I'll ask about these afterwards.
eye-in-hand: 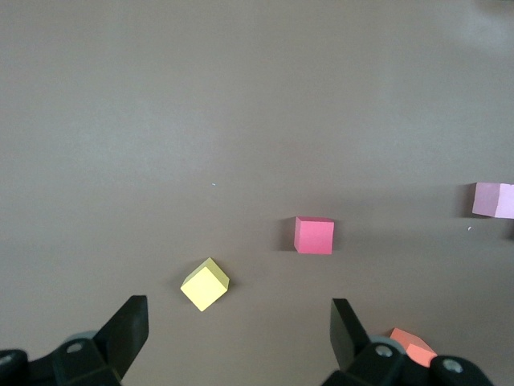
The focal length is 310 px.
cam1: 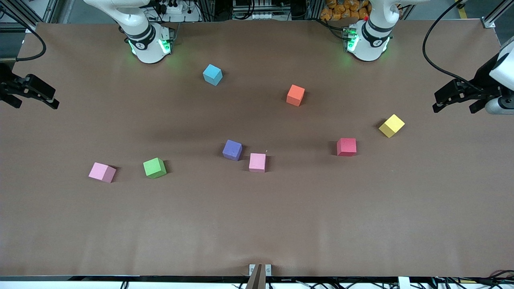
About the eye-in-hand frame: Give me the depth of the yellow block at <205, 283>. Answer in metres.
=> Approximately 0.566 m.
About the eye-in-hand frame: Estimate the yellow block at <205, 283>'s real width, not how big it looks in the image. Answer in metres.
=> Approximately 0.082 m.
